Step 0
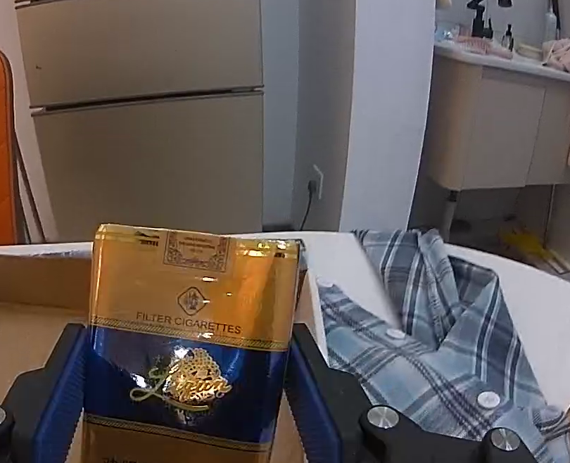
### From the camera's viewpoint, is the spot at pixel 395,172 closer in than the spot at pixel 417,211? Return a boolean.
True

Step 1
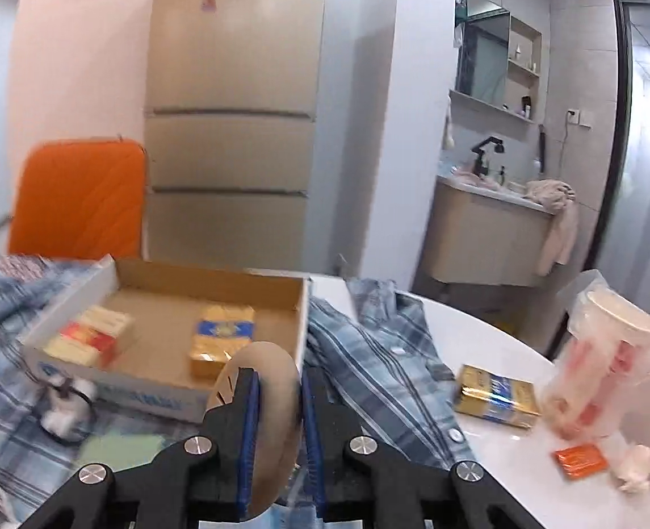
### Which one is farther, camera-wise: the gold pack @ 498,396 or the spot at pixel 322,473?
Probably the gold pack @ 498,396.

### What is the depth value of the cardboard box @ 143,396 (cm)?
Maybe 21.4 cm.

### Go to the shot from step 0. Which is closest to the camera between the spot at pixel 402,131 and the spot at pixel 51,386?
The spot at pixel 51,386 is closest.

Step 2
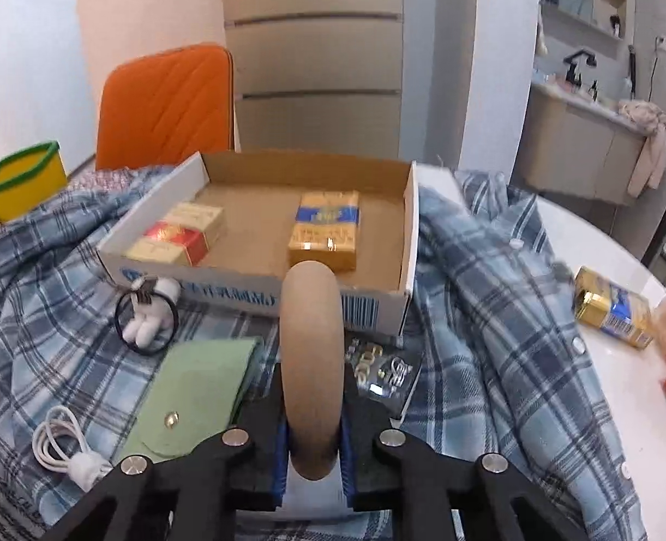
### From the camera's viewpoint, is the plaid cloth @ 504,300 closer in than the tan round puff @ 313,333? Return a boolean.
False

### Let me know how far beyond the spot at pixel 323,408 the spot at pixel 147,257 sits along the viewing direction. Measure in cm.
15.2 cm farther.

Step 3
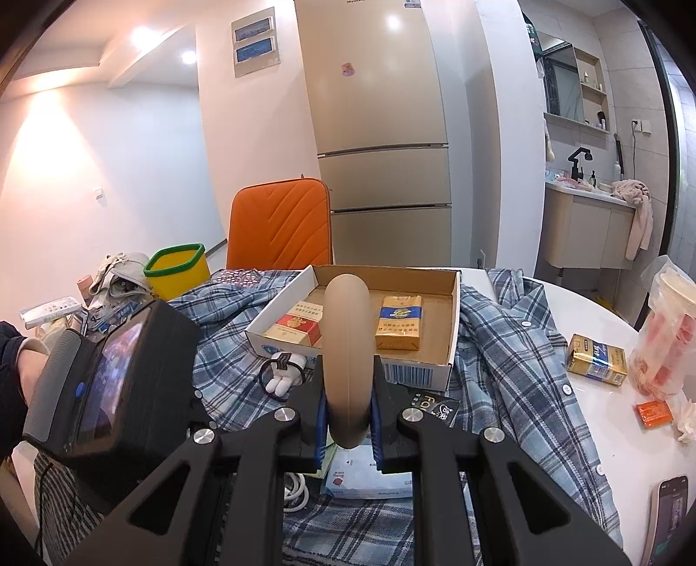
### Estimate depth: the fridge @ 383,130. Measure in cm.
Roughly 86.9 cm from the viewpoint.

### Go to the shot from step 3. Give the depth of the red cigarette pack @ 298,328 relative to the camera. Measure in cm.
Depth: 32.6 cm.

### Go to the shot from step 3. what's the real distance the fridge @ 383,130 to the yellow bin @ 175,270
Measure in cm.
That's roughly 85.4 cm.

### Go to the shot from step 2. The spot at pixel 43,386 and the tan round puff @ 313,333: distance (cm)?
I get 21.6 cm.

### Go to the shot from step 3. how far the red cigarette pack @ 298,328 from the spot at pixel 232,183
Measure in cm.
Straight line: 164.1 cm.

